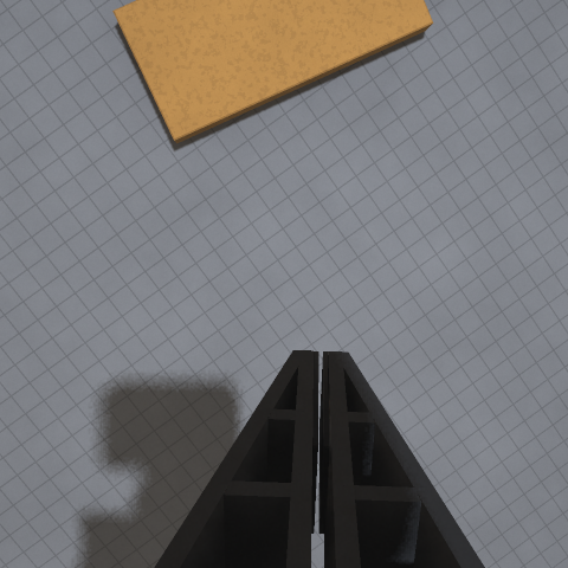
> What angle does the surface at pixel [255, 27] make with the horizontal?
0 degrees.
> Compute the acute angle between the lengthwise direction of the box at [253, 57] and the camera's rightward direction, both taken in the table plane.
25 degrees.
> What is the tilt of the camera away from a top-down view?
7 degrees.
